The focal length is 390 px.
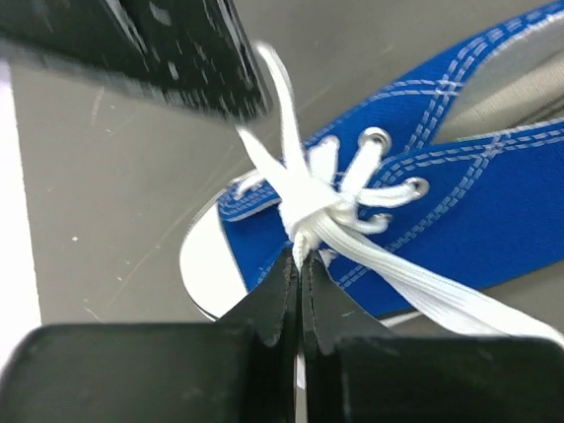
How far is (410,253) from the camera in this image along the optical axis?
144 mm

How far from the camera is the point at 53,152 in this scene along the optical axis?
1.394ft

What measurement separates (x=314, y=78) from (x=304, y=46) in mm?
20

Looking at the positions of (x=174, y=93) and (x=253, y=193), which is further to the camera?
(x=253, y=193)

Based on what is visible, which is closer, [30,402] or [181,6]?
[30,402]

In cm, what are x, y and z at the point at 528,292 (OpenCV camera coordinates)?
(9.7, 3.2, 14.6)

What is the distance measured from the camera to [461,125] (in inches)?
4.98

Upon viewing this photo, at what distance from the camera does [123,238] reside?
0.336 meters

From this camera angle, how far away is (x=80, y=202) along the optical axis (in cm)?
38.6

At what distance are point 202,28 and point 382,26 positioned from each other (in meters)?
0.118

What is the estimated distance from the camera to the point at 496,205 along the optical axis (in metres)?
0.122

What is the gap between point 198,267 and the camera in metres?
0.206

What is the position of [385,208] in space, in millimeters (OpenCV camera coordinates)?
(34, -1, 127)

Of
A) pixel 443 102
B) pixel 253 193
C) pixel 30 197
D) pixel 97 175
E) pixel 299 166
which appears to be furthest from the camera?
pixel 30 197

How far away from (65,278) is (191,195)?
23.1 centimetres

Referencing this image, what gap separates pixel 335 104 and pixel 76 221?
31.2 centimetres

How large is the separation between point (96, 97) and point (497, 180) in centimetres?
35.3

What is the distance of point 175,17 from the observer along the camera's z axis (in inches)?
3.58

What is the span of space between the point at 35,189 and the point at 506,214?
494mm

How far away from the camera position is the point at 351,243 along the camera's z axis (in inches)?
4.83

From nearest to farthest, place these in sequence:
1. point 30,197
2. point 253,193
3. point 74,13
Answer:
point 74,13 < point 253,193 < point 30,197

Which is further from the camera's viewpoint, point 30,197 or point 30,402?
point 30,197

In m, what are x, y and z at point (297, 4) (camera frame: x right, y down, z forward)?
(0.009, -0.115, 0.212)
